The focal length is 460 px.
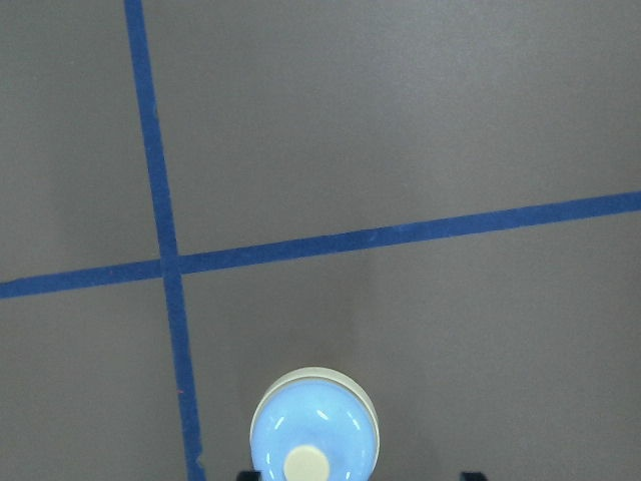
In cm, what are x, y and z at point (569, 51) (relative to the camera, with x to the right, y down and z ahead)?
(12.7, -9.6, 23.6)

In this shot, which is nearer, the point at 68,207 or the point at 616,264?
the point at 616,264

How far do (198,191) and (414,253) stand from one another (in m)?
0.12

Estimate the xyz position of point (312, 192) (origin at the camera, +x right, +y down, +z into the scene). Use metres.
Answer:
(-0.004, -0.024, 0.243)

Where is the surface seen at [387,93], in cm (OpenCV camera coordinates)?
(3.5, -7.6, 24.1)

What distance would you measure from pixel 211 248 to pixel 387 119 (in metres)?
0.11

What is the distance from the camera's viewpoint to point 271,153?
0.24 metres

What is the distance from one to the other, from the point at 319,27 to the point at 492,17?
0.09 m

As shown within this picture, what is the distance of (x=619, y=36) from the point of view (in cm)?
23.5

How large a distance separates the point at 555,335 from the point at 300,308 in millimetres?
130

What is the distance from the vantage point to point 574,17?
0.775 feet

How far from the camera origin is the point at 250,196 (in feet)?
0.80

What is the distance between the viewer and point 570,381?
23.2 cm

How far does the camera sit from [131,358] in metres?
0.25

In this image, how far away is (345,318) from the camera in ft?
0.79

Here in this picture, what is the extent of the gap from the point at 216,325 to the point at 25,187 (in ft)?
0.43

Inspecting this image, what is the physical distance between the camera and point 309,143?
243 millimetres

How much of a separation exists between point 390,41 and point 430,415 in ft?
0.64

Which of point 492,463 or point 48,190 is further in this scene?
point 48,190

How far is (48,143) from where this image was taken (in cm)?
25.5
